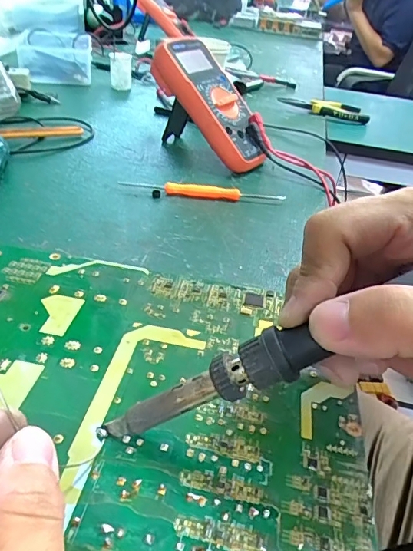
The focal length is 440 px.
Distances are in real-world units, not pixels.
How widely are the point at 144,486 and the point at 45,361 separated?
85 millimetres

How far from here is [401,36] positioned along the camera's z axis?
193.3cm

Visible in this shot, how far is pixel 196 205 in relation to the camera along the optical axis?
450 mm

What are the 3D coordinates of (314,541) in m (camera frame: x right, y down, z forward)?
(0.041, 0.102, 0.169)

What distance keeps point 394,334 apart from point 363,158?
0.608m

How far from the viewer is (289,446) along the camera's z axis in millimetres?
202

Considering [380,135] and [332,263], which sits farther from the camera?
[380,135]

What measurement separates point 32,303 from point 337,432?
183 millimetres

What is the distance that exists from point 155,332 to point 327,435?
10.5cm

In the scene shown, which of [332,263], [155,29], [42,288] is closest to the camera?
[332,263]

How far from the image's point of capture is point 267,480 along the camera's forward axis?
0.187 metres

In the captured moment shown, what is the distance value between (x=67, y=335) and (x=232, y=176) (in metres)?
0.329

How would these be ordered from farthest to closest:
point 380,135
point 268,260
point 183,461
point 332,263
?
point 380,135 > point 268,260 > point 183,461 > point 332,263

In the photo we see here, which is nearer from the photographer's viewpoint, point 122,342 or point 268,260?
point 122,342

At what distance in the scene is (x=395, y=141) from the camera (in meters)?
0.762

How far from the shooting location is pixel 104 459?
18.7 centimetres

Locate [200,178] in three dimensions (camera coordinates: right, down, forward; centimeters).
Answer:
(-0.7, -11.2, 50.6)

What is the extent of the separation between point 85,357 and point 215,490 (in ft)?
0.314

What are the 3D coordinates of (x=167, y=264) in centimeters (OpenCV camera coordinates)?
(-3.2, -0.9, 36.8)

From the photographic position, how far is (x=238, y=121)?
522 mm

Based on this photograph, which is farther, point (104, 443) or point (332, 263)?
point (104, 443)

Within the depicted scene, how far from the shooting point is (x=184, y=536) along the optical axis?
16.6 cm

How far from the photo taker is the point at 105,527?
16.5 cm
